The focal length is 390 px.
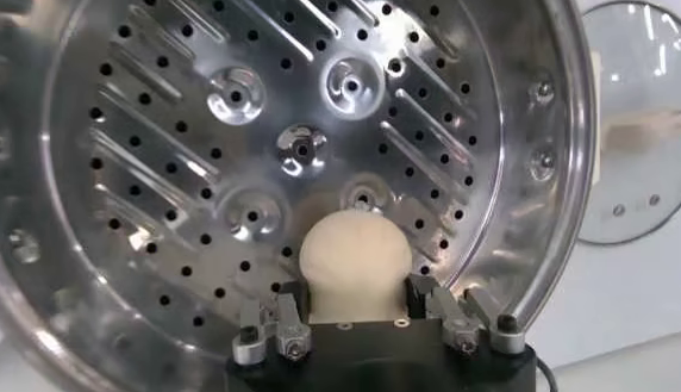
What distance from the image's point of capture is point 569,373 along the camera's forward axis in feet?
1.471

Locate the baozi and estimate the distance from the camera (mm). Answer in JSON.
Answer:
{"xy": [354, 260], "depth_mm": 226}

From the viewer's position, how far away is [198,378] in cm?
20.2

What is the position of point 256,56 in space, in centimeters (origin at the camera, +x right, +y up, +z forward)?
(-4.9, 8.2, 23.0)

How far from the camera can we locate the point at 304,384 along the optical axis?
126 mm

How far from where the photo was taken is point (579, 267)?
0.446 meters

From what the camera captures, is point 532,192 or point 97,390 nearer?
point 97,390

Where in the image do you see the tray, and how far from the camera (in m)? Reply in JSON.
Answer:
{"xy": [194, 184], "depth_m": 0.231}

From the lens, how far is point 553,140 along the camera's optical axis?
8.86 inches

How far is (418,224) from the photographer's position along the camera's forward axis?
0.263m

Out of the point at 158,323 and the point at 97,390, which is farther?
the point at 158,323

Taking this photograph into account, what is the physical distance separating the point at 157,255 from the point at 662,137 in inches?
20.26

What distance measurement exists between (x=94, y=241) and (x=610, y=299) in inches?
20.87

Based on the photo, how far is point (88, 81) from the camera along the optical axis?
0.211 metres

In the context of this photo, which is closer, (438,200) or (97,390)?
(97,390)

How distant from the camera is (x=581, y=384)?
1.414ft

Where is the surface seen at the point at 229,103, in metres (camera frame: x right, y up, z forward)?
(-0.065, 0.054, 0.229)

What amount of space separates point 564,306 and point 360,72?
1.250 feet

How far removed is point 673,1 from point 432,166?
428mm
